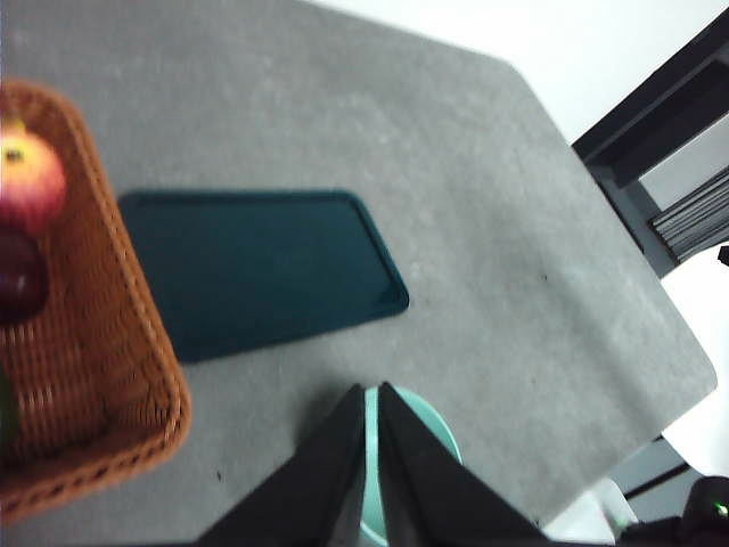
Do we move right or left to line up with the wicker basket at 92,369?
left
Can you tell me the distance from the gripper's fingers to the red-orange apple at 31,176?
about 12.3 inches
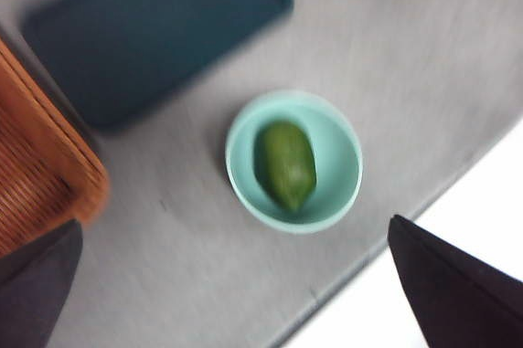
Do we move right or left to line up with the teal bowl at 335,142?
right
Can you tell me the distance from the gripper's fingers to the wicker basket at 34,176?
about 12.7 inches
